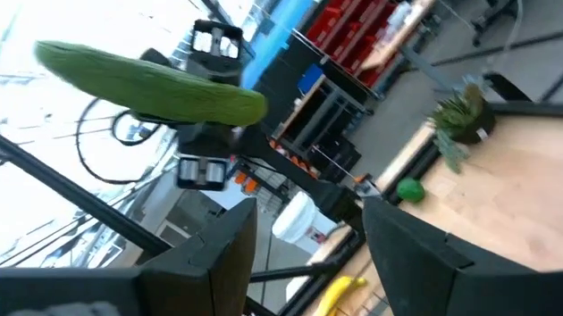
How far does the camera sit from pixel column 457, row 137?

Seen from the camera, pixel column 457, row 137 lies at a depth of 56.9 cm.

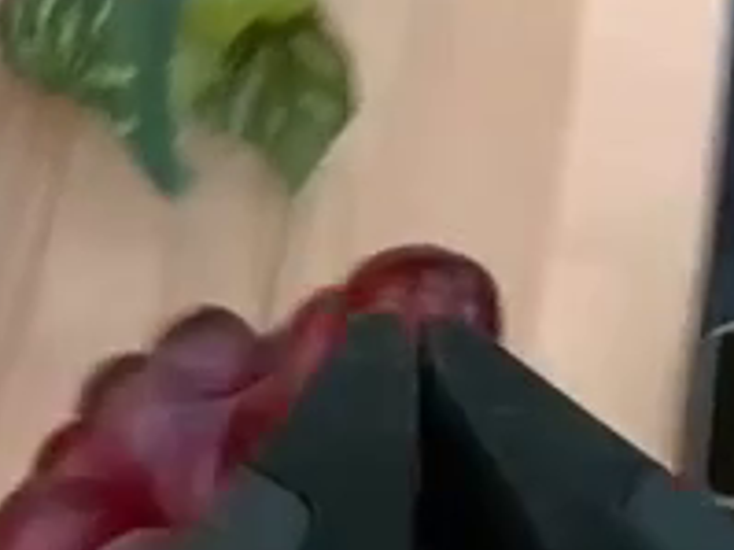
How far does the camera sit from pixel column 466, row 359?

Seen from the camera, pixel column 466, row 359 lies at a depth of 9.4 cm.

